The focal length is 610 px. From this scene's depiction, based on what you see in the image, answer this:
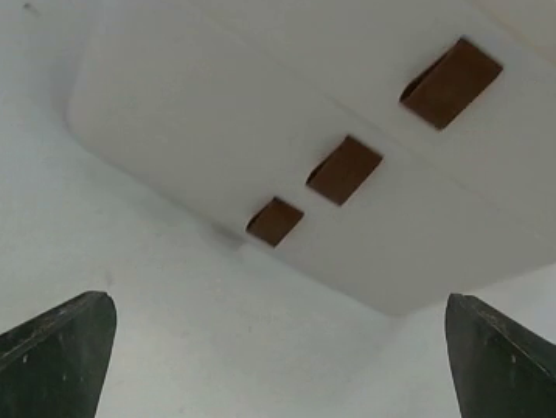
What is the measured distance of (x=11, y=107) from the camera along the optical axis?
0.360 meters

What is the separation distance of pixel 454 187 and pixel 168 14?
0.148 metres

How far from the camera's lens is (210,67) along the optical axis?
0.271 meters

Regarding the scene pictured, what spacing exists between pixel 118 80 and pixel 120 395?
165 mm

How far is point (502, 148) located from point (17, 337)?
8.14 inches

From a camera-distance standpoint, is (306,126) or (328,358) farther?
(328,358)

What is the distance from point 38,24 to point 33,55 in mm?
23

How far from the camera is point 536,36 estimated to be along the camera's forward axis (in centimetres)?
20.7

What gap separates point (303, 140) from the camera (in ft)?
0.955

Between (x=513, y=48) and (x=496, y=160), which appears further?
(x=496, y=160)

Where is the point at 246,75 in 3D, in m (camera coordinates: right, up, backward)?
(-0.013, 0.057, -0.267)

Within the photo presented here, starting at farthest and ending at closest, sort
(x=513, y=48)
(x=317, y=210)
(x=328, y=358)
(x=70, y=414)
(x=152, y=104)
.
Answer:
(x=328, y=358) → (x=317, y=210) → (x=152, y=104) → (x=513, y=48) → (x=70, y=414)

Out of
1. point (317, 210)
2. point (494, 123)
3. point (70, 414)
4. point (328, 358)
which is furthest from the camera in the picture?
point (328, 358)

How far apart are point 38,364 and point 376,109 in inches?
7.25

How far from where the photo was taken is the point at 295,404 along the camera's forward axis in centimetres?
37.0

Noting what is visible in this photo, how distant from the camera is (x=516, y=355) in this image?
0.324 ft

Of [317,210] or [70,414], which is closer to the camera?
[70,414]

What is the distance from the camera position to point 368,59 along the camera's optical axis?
238 millimetres

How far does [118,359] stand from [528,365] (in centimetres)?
27.8

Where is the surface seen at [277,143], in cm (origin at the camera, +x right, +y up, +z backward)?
(0.0, 3.2, -30.0)

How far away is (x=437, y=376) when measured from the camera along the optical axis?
0.424 m

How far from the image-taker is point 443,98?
23.4cm

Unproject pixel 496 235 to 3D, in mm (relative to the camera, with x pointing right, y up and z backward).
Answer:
(111, -13, -305)
